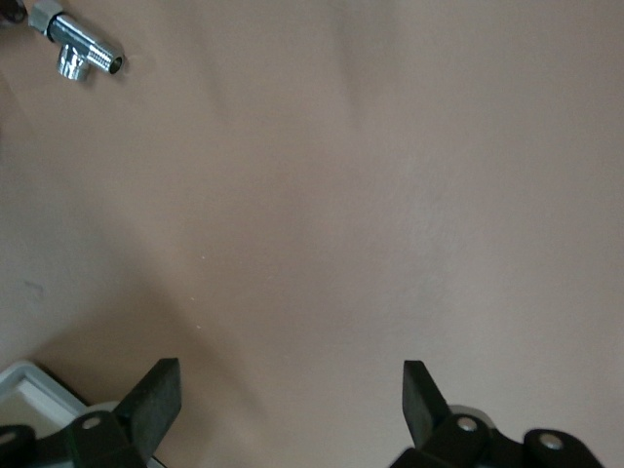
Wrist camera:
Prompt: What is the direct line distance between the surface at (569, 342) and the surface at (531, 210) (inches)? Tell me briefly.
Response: It comes to 5.7 inches.

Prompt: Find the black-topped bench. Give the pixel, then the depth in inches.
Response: This photo doesn't show any black-topped bench.

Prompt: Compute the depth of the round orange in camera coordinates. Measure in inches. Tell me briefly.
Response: I can't spot any round orange.

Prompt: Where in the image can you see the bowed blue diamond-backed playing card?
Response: I don't see any bowed blue diamond-backed playing card in this image.

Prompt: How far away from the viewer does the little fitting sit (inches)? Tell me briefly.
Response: The depth is 10.6 inches.

